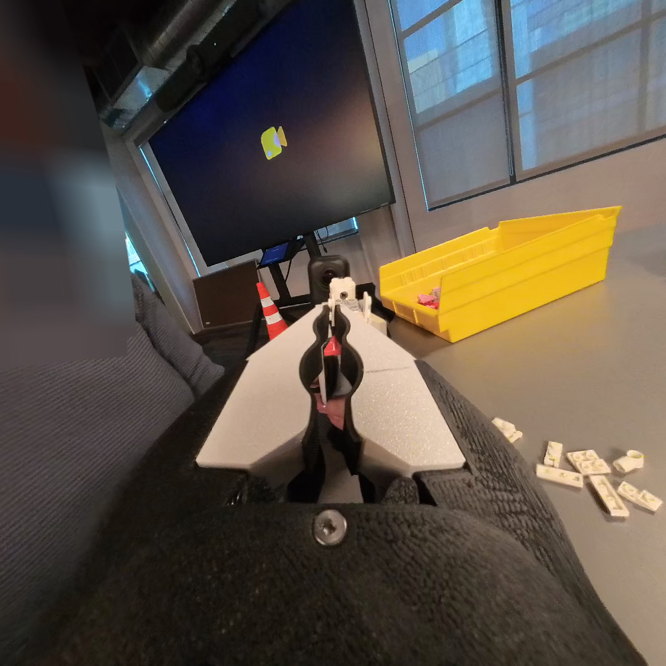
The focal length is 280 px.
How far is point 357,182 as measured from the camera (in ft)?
4.87

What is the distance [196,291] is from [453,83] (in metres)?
4.12

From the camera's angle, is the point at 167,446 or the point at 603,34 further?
the point at 603,34

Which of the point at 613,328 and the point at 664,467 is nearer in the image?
the point at 664,467

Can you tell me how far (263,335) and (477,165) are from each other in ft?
8.75

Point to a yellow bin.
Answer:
(504, 274)

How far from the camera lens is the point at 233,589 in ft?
0.14

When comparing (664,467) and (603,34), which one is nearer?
(664,467)

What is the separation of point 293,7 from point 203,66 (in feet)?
1.86

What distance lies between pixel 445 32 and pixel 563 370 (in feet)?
10.30

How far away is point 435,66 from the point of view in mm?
2307

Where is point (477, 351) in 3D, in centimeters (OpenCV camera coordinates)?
(18.5, 2.4, 35.9)

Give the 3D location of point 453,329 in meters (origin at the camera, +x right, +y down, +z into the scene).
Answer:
(0.166, -0.005, 0.384)

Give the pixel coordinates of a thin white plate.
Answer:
(332, 314)

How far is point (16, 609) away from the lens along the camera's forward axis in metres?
0.18

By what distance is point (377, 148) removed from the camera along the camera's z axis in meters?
1.37

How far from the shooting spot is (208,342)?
12.300ft

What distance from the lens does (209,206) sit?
2025mm

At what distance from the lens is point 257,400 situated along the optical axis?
0.08 m
